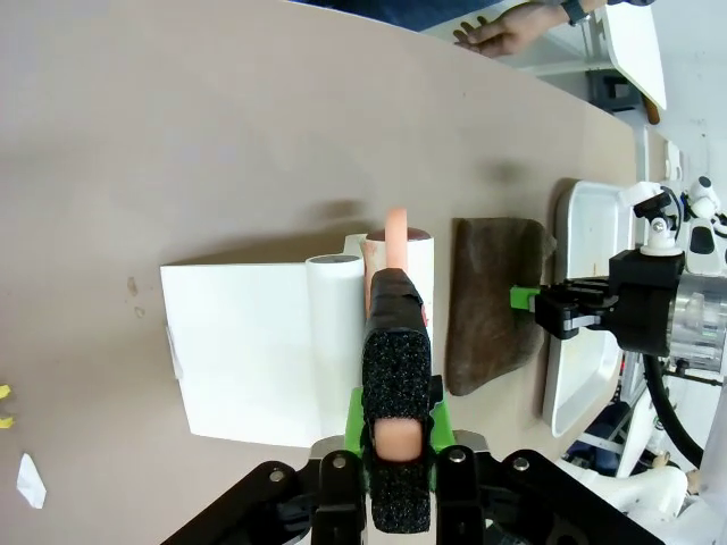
Point (604, 291) vs point (242, 84): is the first one farther from the camera? True or false? true
Depth difference? point (317, 134) vs. point (32, 299). I need it in centimetres. Round it. 9 centimeters
For this image, determine the depth of point (646, 441). I need it in centimetres. Round it. 196 centimeters
Given 20 centimeters, is point (286, 250) nearer the camera than that? True or false? false
How far is point (678, 274) from me, looking through this camera in centimetres? Round it. 27 centimeters
Tell me the distance between point (32, 299) and point (286, 250). I need it in centimetres. Round it. 15 centimeters
